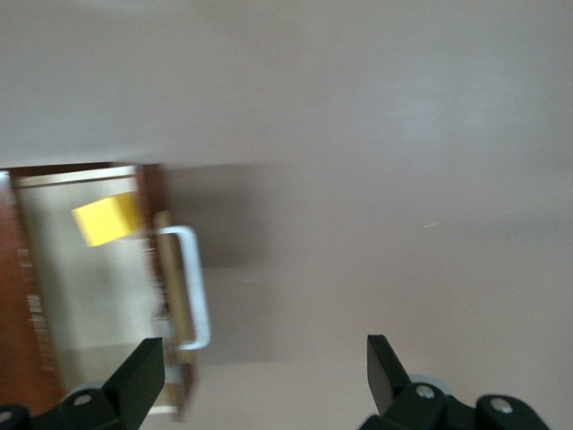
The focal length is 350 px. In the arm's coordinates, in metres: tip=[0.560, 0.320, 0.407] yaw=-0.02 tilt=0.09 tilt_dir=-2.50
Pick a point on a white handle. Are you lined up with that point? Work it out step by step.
White handle: at (188, 237)
Where the gripper would land: (298, 209)
Offset right in the picture ≈ -0.131 m
Offset up in the picture ≈ -0.012 m
Picture right, in the arm's axes = (cos(yaw), sin(yaw)) = (cos(-0.02), sin(-0.02)) = (1.000, -0.020)
Picture up, in the arm's axes = (-sin(yaw), cos(yaw)) = (0.020, 1.000)
Move = offset right * picture right + offset up * picture up = -0.131 * (1.000, -0.020) + (-0.012) * (0.020, 1.000) = (-0.131, -0.009) m
Target = tip + move = (0.560, 0.320) + (-0.131, -0.009) = (0.429, 0.311) m
Length of the move = sqrt((-0.131)^2 + (-0.009)^2) = 0.131 m
Lined up (within 0.02 m)? 0.131 >= 0.02, so no
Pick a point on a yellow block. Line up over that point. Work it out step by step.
Yellow block: at (106, 219)
Where the gripper would land: (298, 209)
Offset right in the picture ≈ -0.210 m
Offset up in the picture ≈ 0.019 m, ignoring height (the point only appears below the landing spot because of the viewpoint)
Picture right, in the arm's axes = (cos(yaw), sin(yaw)) = (cos(-0.02), sin(-0.02)) = (1.000, -0.020)
Picture up, in the arm's axes = (-sin(yaw), cos(yaw)) = (0.020, 1.000)
Move = offset right * picture right + offset up * picture up = -0.210 * (1.000, -0.020) + 0.019 * (0.020, 1.000) = (-0.210, 0.023) m
Target = tip + move = (0.560, 0.320) + (-0.210, 0.023) = (0.350, 0.343) m
Length of the move = sqrt((-0.210)^2 + 0.023^2) = 0.211 m
Already lined up (within 0.02 m)? 0.211 >= 0.02, so no
